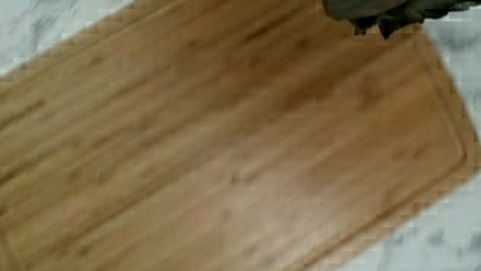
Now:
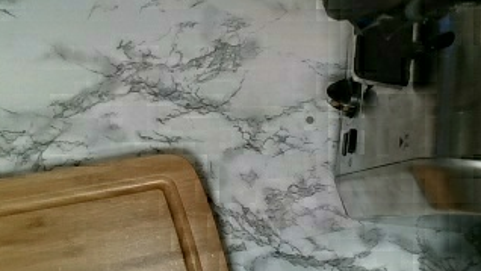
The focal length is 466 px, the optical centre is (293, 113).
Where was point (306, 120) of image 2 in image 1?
out of view
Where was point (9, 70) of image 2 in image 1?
out of view
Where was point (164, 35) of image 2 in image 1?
out of view
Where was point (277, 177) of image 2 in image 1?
out of view
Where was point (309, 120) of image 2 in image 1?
out of view
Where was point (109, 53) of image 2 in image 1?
out of view
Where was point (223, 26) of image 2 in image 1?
out of view
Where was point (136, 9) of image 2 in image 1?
out of view
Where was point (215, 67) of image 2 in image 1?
out of view
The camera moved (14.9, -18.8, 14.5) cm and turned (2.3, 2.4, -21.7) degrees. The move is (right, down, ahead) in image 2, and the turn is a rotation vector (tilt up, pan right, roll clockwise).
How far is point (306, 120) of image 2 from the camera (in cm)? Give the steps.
Same point in image 1: out of view, so can't triangulate
Estimated depth ≈ 36.1 cm
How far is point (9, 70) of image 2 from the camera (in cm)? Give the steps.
Same point in image 1: out of view, so can't triangulate
Estimated depth ≈ 33.5 cm
